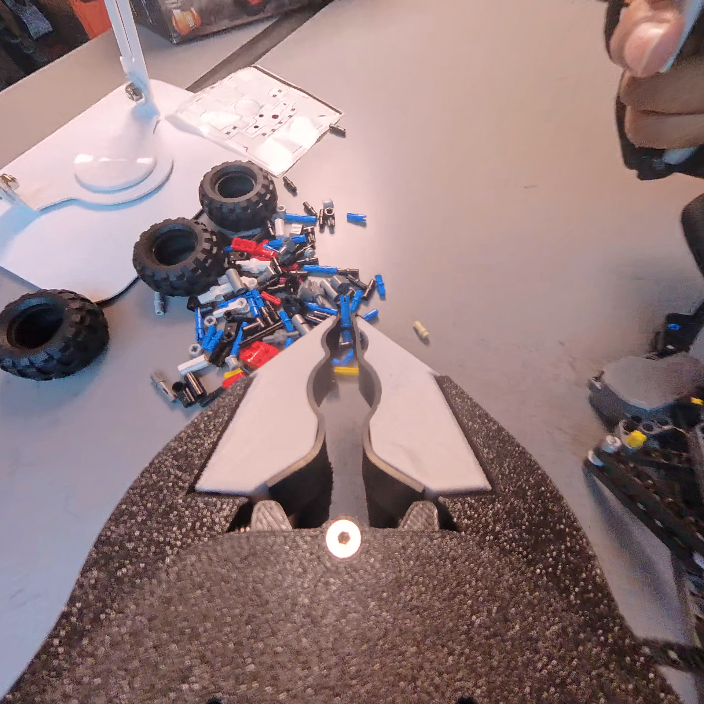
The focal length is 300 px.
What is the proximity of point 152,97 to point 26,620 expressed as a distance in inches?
14.65

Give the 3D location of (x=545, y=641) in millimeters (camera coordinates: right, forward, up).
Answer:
(27, 41, -40)

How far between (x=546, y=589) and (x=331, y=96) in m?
0.389

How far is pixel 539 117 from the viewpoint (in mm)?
289

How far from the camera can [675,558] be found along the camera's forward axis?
0.142 meters

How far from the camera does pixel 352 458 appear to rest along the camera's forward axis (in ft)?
0.556

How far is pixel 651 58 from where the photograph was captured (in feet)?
0.343

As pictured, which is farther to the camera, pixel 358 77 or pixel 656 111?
pixel 358 77

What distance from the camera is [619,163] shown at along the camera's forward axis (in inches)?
10.46

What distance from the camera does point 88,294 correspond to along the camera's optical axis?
20.2cm

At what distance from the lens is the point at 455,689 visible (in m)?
0.038

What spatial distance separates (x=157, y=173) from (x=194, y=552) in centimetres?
29.2

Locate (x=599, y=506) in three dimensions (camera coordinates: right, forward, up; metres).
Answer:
(0.135, 0.161, -0.085)

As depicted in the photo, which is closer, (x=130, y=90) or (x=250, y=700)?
(x=250, y=700)

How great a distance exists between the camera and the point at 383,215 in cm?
23.9

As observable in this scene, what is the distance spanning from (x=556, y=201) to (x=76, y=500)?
15.38 inches

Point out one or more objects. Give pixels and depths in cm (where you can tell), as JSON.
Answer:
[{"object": "blue pin", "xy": [344, 310]}, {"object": "clear sheet", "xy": [259, 118]}, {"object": "part-built black assembly", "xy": [647, 468]}, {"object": "tabletop", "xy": [495, 228], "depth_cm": 23.6}]

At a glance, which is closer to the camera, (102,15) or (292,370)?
(292,370)
